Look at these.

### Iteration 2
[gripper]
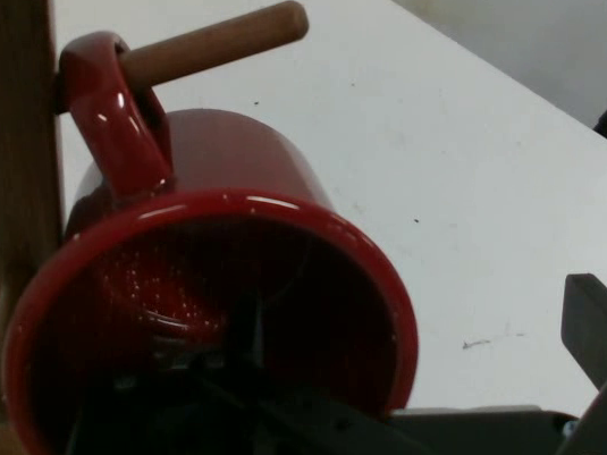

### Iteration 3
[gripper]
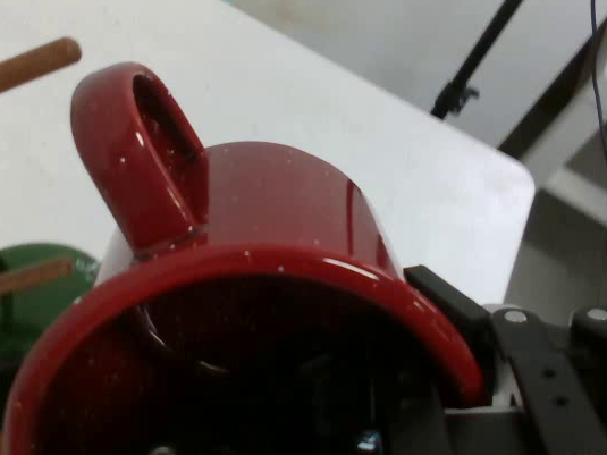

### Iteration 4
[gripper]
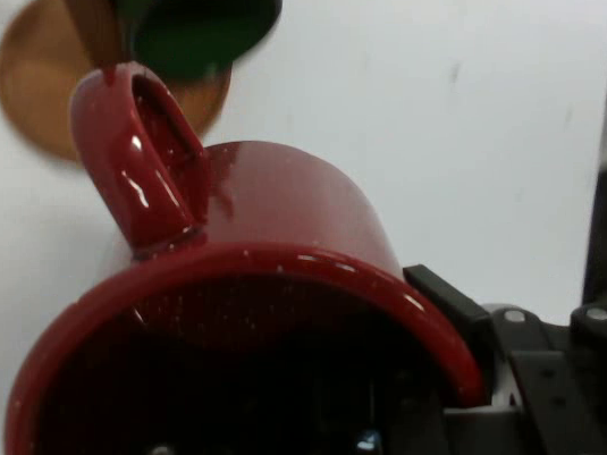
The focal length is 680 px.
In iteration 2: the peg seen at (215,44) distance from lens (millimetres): 154
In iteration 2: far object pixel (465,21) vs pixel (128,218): pixel (465,21)
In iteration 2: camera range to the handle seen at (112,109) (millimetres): 155
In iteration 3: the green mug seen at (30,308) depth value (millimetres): 339
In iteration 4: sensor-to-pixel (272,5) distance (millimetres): 374
